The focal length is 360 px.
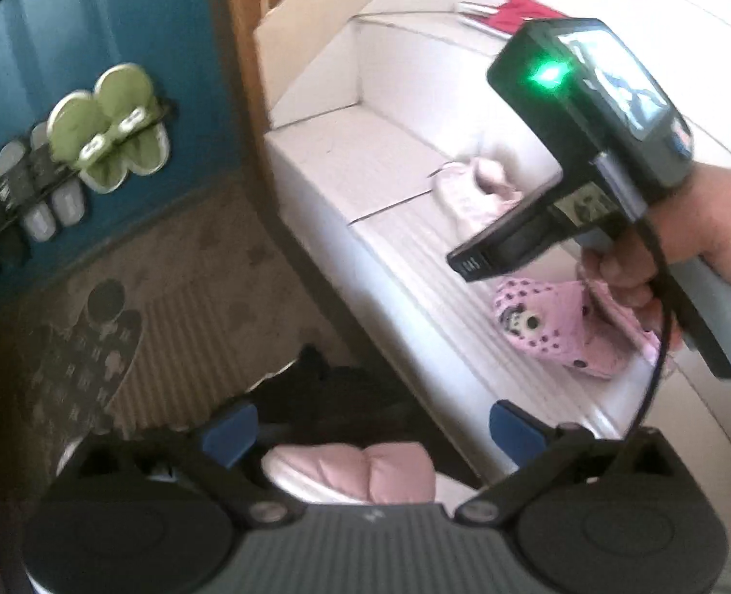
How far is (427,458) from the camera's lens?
0.31 metres

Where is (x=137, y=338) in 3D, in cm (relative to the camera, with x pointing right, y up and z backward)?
(-39.0, -6.4, -52.0)

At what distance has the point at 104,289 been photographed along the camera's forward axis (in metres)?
0.59

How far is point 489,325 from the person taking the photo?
12.35 inches

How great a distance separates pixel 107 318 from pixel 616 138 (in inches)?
28.90

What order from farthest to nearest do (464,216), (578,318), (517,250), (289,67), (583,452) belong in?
(289,67), (464,216), (578,318), (517,250), (583,452)

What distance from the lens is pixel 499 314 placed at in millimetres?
289

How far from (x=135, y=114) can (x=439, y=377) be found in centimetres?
67.5

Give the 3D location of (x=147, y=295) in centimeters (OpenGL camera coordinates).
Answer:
(-40.3, 0.9, -57.6)

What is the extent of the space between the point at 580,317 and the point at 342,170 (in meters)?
0.35

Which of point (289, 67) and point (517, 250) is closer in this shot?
point (517, 250)

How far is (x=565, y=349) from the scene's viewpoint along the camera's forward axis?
0.840ft

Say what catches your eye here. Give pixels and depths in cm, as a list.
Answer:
- ribbed grey housing (372, 515): 5.6 cm

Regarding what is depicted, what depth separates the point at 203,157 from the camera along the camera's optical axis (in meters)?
0.72

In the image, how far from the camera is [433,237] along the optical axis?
0.39m

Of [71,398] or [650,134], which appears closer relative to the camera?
[650,134]

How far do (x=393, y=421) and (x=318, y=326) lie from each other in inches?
8.08

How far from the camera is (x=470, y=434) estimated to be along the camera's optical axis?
362mm
